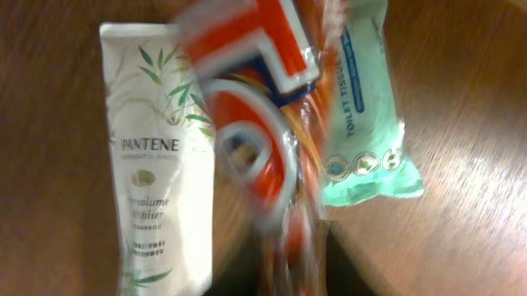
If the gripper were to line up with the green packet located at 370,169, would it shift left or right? right
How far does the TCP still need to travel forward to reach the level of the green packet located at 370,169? 6.7 cm
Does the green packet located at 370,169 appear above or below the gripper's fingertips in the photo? above
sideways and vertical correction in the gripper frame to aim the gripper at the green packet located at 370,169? right: 4.1 cm and down: 2.1 cm
